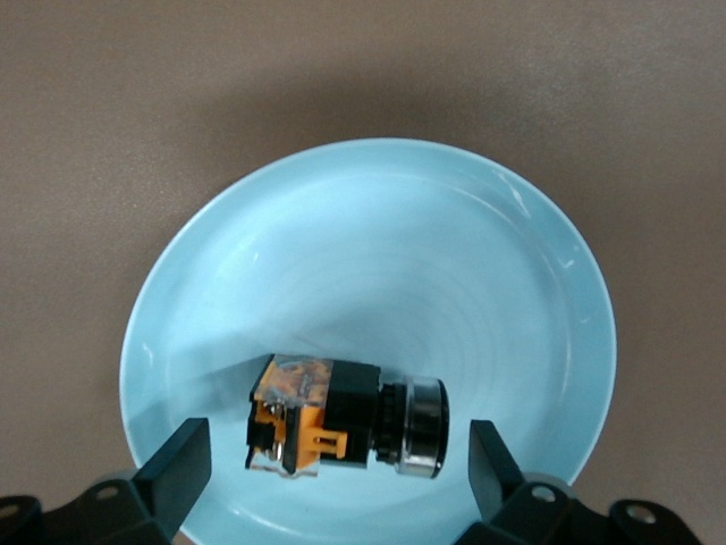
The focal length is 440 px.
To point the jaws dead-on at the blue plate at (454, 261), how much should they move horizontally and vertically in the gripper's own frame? Right 44 millimetres; up 68 millimetres.
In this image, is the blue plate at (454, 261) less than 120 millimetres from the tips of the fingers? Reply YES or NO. YES.
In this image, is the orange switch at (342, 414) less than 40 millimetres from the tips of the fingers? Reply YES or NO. YES.
